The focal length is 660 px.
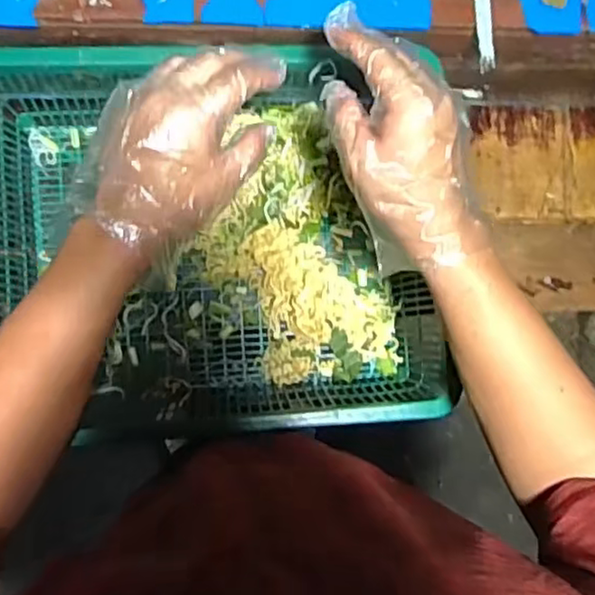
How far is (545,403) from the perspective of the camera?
412mm

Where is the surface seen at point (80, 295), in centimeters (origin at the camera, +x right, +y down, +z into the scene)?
(-12.9, -0.1, 39.8)

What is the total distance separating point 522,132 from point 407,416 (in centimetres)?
32.3

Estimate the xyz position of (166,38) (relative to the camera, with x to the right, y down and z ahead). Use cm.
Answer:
(-9.8, -19.4, 50.4)

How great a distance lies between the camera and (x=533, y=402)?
16.35 inches

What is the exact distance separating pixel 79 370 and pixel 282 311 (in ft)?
0.775

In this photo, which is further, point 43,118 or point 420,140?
point 43,118

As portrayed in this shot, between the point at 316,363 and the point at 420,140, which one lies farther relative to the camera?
the point at 316,363

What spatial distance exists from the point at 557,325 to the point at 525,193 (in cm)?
96.7

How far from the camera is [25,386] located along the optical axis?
0.391 metres

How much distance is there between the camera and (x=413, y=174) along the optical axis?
40.8 centimetres

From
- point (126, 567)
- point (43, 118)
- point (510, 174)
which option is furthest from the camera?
point (510, 174)

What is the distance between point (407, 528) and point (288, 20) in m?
0.380

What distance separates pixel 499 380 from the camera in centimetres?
42.6

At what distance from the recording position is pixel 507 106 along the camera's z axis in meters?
0.671

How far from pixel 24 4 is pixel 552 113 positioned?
0.492 meters

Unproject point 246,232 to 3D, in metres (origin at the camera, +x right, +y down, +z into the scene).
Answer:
(-0.047, -0.059, 0.609)

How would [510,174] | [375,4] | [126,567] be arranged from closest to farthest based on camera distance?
[126,567]
[375,4]
[510,174]

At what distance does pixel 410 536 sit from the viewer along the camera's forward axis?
313 mm

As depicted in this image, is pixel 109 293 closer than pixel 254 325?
Yes

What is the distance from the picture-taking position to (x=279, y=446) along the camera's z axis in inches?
19.29

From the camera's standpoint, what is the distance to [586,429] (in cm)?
40.4

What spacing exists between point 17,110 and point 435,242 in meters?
0.391
